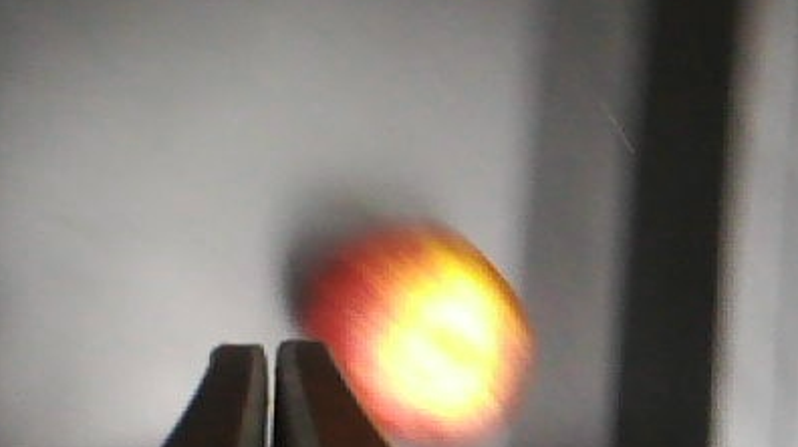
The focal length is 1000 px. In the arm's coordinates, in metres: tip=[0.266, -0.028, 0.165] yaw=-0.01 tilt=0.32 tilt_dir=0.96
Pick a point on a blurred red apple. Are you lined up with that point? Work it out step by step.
Blurred red apple: at (416, 331)
Spot straight below the gripper: (128, 181)
Error right in the image: about 0.084 m
Error up in the image: about -0.038 m
Image right, in the arm's axes = (cos(yaw), sin(yaw)) = (cos(-0.01), sin(-0.01)) = (1.000, -0.010)
Image up, in the arm's axes = (-sin(yaw), cos(yaw)) = (0.010, 1.000)
Move = error right * image right + error up * image up = 0.084 * (1.000, -0.010) + (-0.038) * (0.010, 1.000) = (0.084, -0.039) m
New position = tip + move = (0.266, -0.028) + (0.084, -0.039) = (0.350, -0.067) m
Length of the move = sqrt(0.084^2 + (-0.039)^2) = 0.093 m
Lined up (within 0.02 m)? 0.093 >= 0.02, so no
